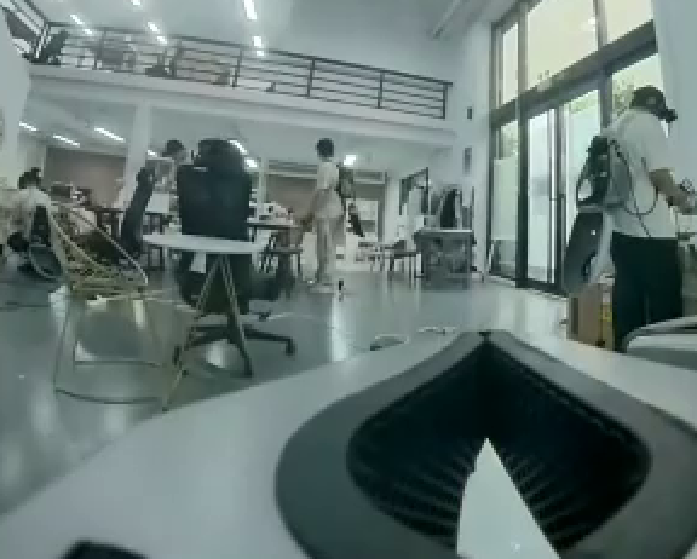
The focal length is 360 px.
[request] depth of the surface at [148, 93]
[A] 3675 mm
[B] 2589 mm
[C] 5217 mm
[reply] C
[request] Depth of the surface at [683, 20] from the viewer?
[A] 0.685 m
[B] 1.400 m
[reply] B
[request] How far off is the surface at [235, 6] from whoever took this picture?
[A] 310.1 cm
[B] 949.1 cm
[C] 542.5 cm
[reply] C
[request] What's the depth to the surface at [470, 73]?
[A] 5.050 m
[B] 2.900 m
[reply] A
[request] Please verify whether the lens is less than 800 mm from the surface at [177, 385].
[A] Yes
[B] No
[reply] B
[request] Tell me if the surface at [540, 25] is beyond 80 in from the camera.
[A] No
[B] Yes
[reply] B
